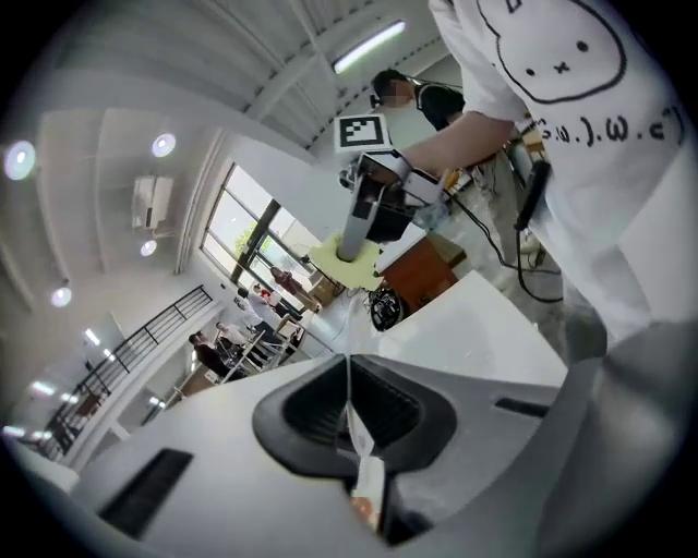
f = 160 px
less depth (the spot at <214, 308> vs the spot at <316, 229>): the spot at <316, 229>
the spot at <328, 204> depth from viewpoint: 3.36 meters
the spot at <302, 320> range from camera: 4.28 meters
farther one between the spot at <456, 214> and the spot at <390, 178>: the spot at <456, 214>
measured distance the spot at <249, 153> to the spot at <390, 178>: 4.64 meters
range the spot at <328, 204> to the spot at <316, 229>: 0.63 meters
